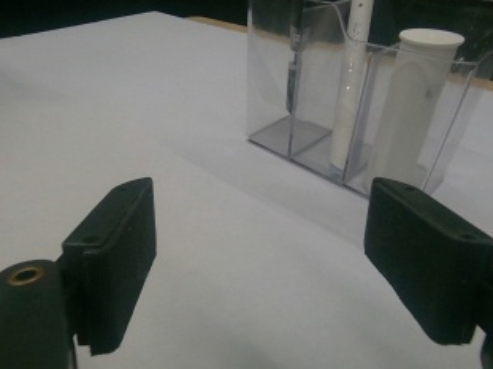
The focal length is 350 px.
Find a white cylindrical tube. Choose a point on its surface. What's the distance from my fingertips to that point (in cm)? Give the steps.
Where the fingertips would meet: pixel (252, 198), depth ~ 11.2 cm
White cylindrical tube: pixel (428, 45), depth ~ 16.1 cm
Forward = object depth - fingertip depth = 16.1 - 11.2 = 4.9 cm
Right of the fingertips ~ 8.7 cm
Down from the fingertips ~ -6.9 cm
Straight-line distance = sqrt(forward**2 + right**2 + down**2) = sqrt(4.9**2 + 8.7**2 + (-6.9)**2) = 12.1 cm
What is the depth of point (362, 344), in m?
0.132
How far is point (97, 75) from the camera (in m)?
0.377
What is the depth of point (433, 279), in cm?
7.2
